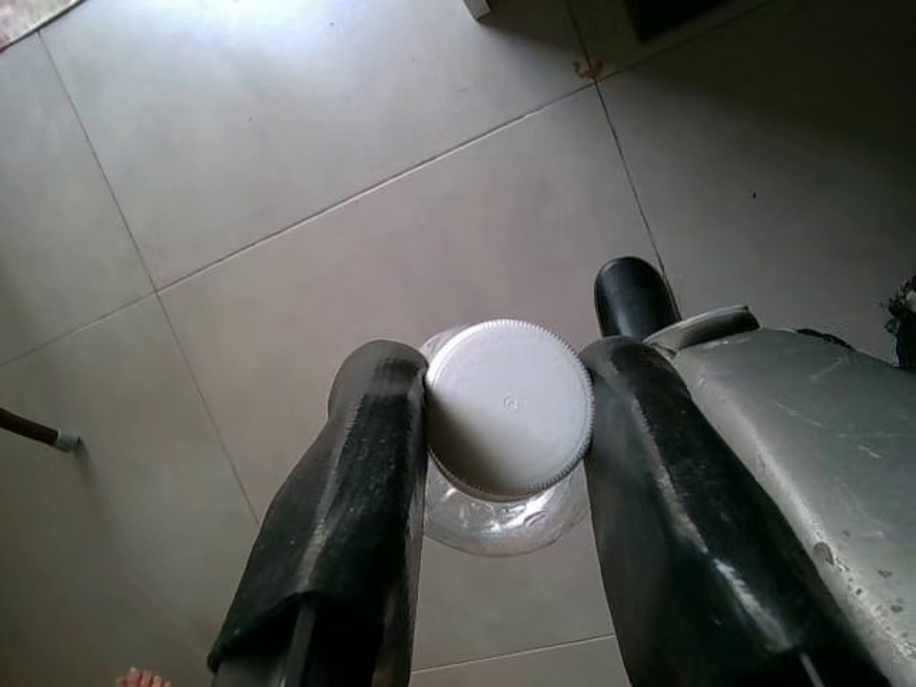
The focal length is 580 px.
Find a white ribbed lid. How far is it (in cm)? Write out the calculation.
Position in the image: (510, 408)
Edges: (507, 319), (512, 498)
Apparent span = √((512 - 507)² + (498 - 319)²) = 179 px
Real span ≈ 2.7 cm
Depth = focal length · real span / apparent span = 580 · 2.7 / 179 = 8.7 cm
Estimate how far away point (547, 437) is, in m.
0.09
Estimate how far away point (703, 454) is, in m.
0.06
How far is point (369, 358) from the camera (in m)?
0.09
